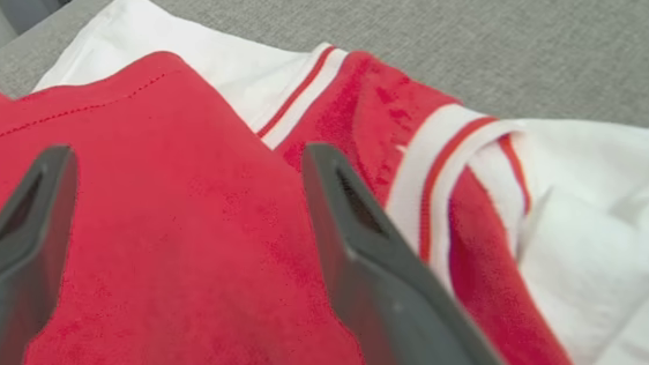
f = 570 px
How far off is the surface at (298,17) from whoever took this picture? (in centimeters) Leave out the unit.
24.7
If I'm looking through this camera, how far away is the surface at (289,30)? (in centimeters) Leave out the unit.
24.3
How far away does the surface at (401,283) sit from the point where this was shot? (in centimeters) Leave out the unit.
8.2
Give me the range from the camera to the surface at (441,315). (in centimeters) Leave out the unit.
7.8
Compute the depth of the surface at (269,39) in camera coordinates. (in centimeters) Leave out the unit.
23.9
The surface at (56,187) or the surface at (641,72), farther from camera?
surface at (641,72)
